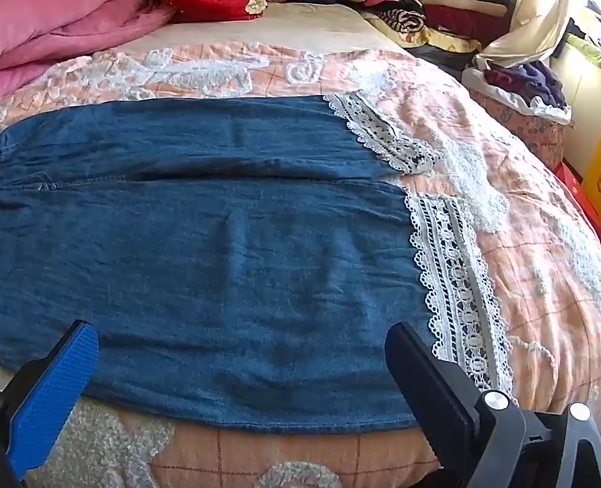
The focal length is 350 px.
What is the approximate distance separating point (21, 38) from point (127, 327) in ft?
2.159

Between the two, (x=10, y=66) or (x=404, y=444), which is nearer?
(x=404, y=444)

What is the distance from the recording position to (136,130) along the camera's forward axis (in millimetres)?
347

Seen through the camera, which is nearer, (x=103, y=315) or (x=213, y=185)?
(x=103, y=315)

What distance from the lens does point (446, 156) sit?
37.2 cm

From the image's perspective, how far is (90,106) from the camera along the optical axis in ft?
1.188

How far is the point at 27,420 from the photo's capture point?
5.4 centimetres

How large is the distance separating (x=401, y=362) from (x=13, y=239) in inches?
11.67

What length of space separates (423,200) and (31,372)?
307 mm

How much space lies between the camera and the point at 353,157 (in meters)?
0.344

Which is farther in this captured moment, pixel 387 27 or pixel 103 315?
pixel 387 27

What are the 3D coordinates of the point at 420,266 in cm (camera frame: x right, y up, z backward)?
(9.3, -1.7, -26.1)

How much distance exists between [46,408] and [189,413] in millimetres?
121

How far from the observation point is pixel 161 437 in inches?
6.62

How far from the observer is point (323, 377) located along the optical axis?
196mm

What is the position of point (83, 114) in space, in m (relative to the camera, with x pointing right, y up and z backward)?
(-0.261, 0.160, -0.350)

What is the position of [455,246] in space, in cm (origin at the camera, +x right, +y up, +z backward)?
(13.3, -0.3, -27.9)

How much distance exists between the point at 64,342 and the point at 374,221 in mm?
242

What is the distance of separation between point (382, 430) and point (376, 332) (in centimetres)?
6.3

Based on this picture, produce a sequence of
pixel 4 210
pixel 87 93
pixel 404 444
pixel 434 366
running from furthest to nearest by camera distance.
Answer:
pixel 87 93 > pixel 4 210 > pixel 404 444 > pixel 434 366

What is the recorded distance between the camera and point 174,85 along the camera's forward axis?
0.449 meters

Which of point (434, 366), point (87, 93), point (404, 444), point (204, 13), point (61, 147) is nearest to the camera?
point (434, 366)

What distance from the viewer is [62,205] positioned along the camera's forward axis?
25.3 centimetres
